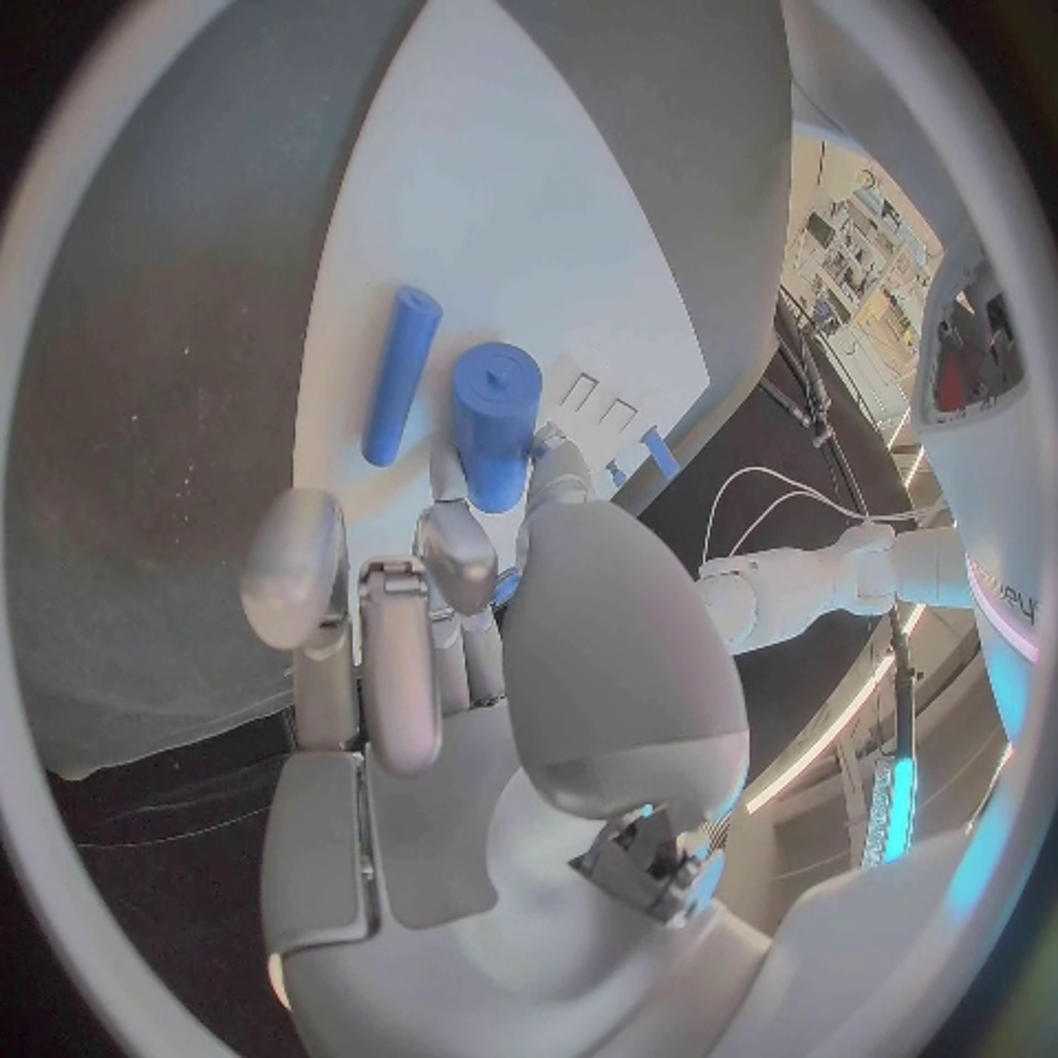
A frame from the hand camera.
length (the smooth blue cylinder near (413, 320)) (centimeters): 5
